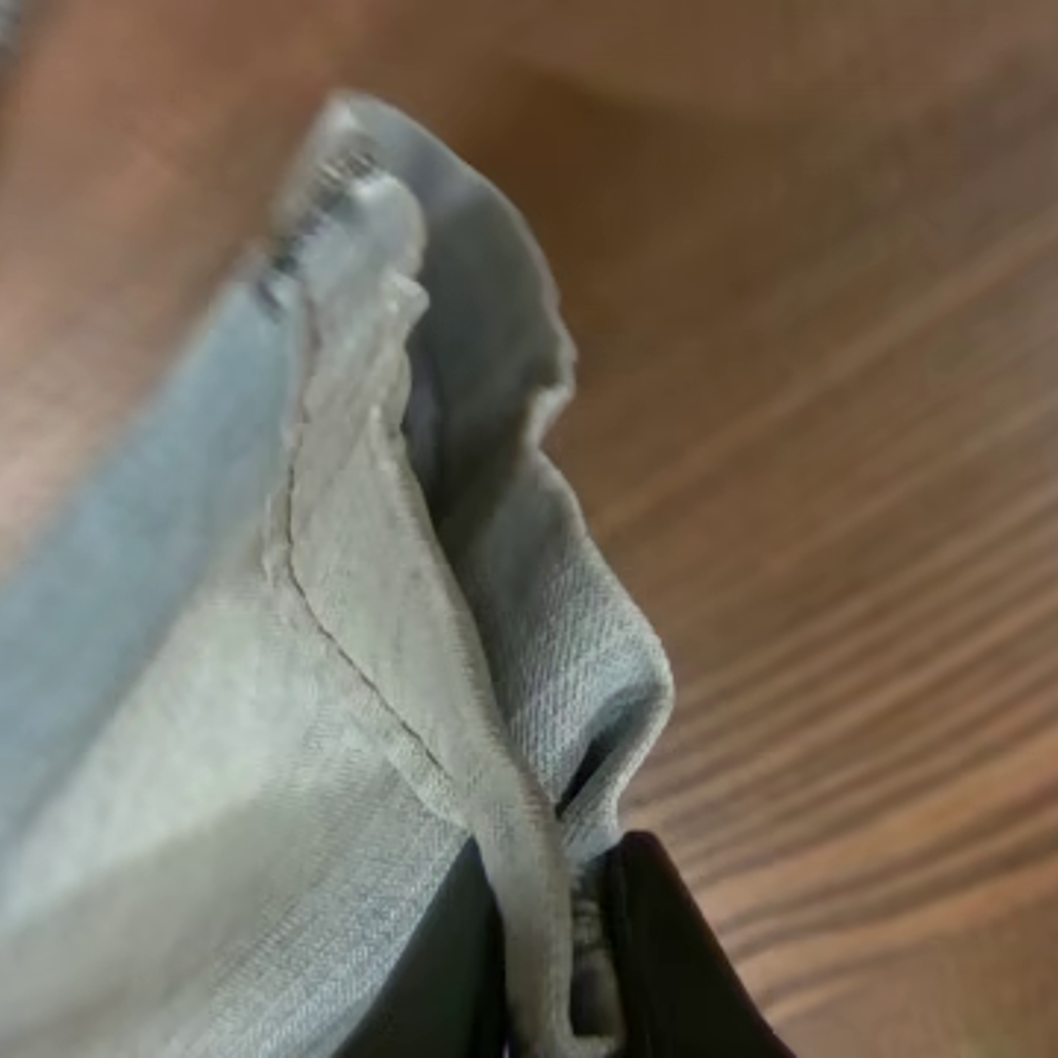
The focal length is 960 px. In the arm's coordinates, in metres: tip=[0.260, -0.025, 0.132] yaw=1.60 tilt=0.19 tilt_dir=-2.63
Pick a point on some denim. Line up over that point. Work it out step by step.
Denim: at (286, 553)
Spot straight below the gripper: (632, 520)
Gap right in the image ~ -0.081 m
Gap up in the image ~ -0.006 m
Image right, in the arm's axes = (cos(yaw), sin(yaw)) = (cos(1.60), sin(1.60)) = (-0.029, 1.000)
Image up, in the arm's axes = (-sin(yaw), cos(yaw)) = (-1.000, -0.029)
Move = gap right * image right + gap up * image up = -0.081 * (-0.029, 1.000) + (-0.006) * (-1.000, -0.029) = (0.008, -0.081) m
Goal = tip + move = (0.260, -0.025) + (0.008, -0.081) = (0.268, -0.106) m
Distance to move = sqrt(0.008**2 + (-0.081)**2) = 0.081 m
Already lined up (within 0.02 m)? 0.081 >= 0.02, so no
